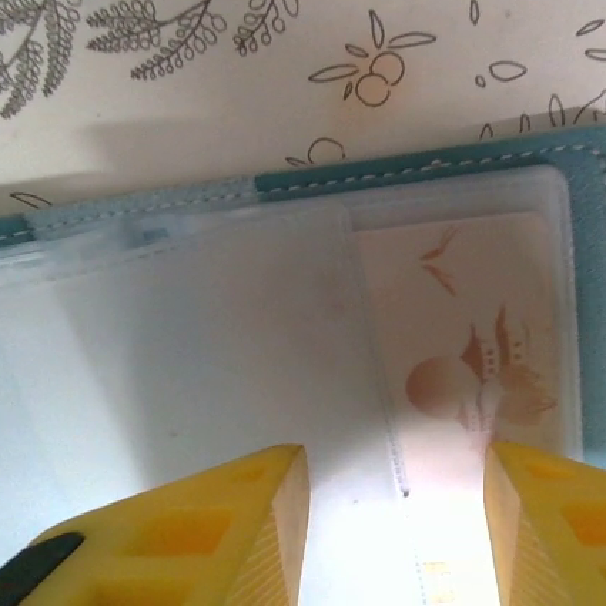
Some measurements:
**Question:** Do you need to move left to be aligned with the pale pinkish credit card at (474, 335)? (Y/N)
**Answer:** N

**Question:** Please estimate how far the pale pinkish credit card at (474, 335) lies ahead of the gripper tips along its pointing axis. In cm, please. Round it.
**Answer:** ~1 cm

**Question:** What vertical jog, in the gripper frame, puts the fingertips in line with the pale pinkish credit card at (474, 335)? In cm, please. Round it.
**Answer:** 2 cm up

